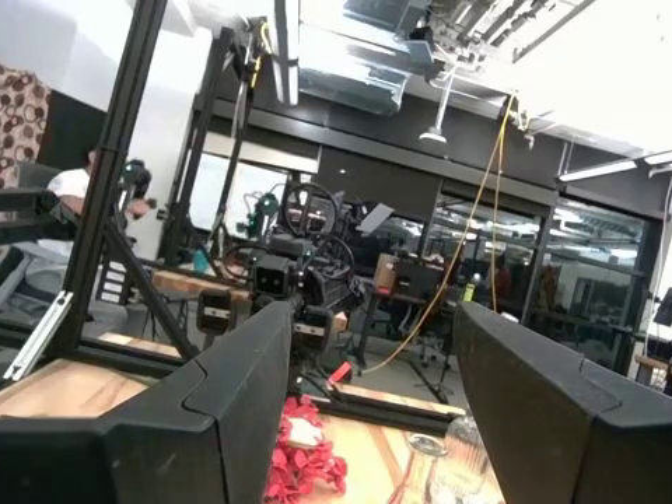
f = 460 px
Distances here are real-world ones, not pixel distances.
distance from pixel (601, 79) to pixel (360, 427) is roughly 3.84 m
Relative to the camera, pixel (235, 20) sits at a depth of 3.57 m.
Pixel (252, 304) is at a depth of 0.59 m.
